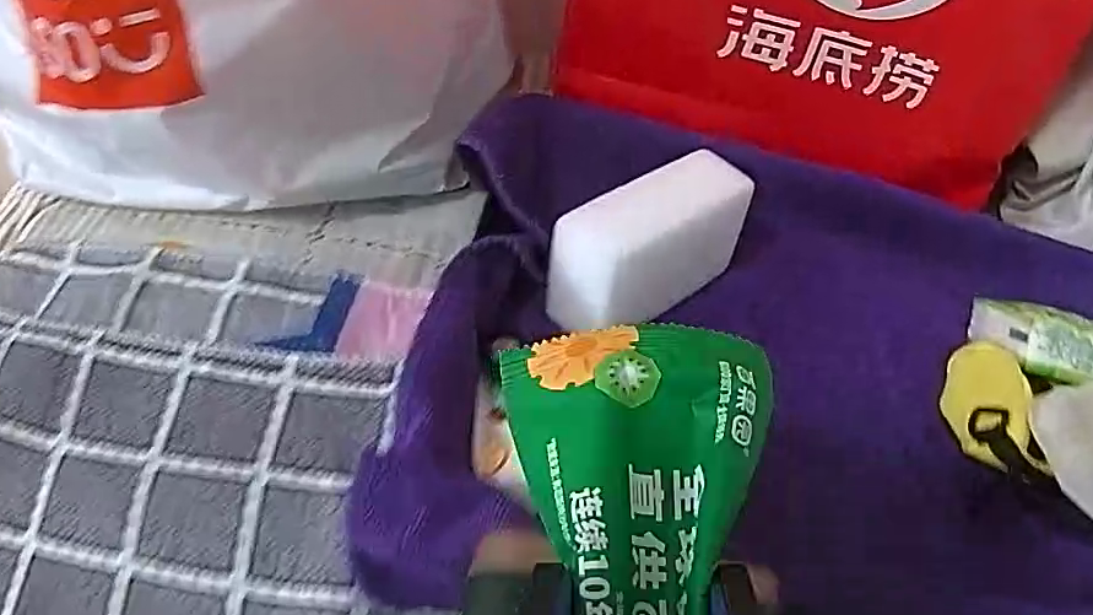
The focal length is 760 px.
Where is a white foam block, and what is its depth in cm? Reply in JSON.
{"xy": [650, 232], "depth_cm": 25.8}
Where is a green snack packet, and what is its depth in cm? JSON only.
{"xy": [638, 527], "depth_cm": 12.0}
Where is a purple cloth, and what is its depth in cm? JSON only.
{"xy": [847, 429], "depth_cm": 29.0}
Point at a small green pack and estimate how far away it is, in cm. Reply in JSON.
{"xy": [1055, 343], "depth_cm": 29.1}
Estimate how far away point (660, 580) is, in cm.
11.6
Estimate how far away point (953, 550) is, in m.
0.270
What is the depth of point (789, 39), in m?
0.286
